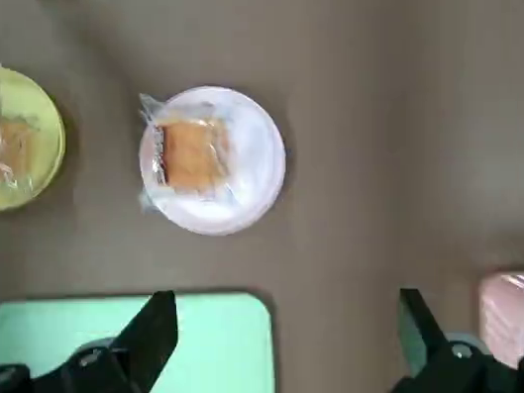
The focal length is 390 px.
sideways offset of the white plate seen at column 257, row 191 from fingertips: 2.5 inches to the left
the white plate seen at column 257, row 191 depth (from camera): 19.5 inches
